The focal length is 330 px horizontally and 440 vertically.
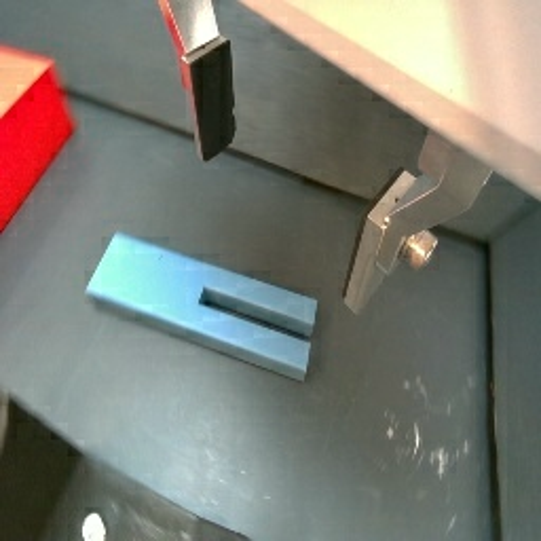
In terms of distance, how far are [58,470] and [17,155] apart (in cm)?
19.6

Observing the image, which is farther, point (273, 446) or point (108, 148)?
point (108, 148)

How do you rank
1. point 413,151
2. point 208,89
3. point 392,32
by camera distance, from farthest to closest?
point 413,151
point 208,89
point 392,32

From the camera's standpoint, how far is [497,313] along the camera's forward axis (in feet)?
0.727

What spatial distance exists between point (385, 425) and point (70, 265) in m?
0.235

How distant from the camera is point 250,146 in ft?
0.952

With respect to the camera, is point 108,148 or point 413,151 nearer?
point 413,151

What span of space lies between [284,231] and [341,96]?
0.307 feet

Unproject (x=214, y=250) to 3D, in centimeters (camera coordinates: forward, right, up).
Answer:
(25.4, -3.8, 1.2)

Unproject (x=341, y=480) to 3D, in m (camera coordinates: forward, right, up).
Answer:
(0.186, 0.044, -0.089)

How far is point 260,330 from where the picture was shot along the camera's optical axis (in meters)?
0.208

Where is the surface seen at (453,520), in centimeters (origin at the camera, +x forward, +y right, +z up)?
(17.8, 10.3, -10.3)

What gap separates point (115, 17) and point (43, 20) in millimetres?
84

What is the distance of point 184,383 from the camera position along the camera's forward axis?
0.682 ft

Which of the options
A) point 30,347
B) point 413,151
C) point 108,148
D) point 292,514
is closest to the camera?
point 292,514

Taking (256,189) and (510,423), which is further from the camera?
(256,189)

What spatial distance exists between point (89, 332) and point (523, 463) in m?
0.264

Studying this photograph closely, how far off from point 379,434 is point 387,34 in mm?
177

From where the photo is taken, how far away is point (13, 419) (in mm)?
131

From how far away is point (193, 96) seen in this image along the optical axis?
0.143 meters

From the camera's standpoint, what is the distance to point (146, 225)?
263 millimetres

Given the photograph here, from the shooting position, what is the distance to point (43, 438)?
0.491ft

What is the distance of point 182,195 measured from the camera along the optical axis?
278 mm
